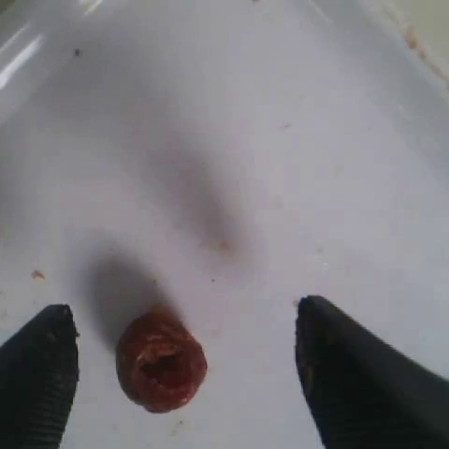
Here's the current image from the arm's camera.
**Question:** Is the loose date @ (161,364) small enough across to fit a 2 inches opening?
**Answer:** yes

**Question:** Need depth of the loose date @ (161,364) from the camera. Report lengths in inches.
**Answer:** 5.1 inches

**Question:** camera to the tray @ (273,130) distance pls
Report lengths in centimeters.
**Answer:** 14.0 centimeters

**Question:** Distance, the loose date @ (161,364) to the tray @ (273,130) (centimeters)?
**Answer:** 7.6 centimeters

